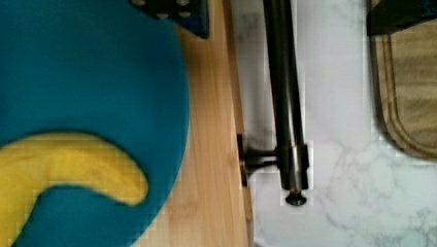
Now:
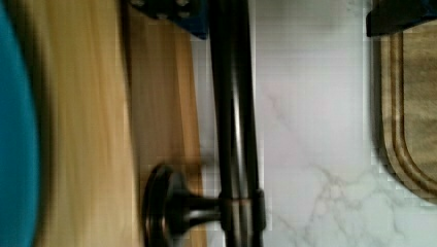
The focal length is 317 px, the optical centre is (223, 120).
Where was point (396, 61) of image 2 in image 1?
[387, 60]
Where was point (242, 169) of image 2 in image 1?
[291, 126]
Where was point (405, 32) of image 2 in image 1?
[393, 39]
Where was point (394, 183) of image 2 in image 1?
[392, 150]
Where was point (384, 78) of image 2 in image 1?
[381, 71]
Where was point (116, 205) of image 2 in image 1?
[224, 141]
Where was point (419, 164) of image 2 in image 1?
[410, 132]
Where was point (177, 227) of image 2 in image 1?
[251, 167]
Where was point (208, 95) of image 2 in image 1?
[251, 89]
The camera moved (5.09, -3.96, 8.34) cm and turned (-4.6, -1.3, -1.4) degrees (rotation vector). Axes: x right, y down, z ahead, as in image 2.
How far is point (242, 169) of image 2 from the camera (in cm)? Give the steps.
Same point in image 1: (291, 126)
Lens distortion: small
Corrected for the turn = (291, 126) rotated by (4.6, 1.3, 1.4) degrees = (299, 102)
Parallax in y = 102 - 169 = -67 px
Pixels from centre = 102 - 120 = -18 px
Depth = (focal length · move down - pixels from centre · move ahead) / parallax = (317 · (-3.96) - (-18) · 8.34) / (-67) = (-1255.32 - (-150.12)) / (-67) = -1105.2 / (-67) = 16.5 cm
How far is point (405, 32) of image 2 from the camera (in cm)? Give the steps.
Same point in image 1: (393, 39)
Lens distortion: small
Corrected for the turn = (393, 39) rotated by (4.6, 1.3, 1.4) degrees = (409, 14)
Parallax in y = 14 - 32 = -18 px
Pixels from centre = 14 - 120 = -106 px
Depth = (focal length · move down - pixels from centre · move ahead) / parallax = (317 · (-3.96) - (-106) · 8.34) / (-18) = (-1255.32 - (-884.04)) / (-18) = -371.28 / (-18) = 20.6 cm
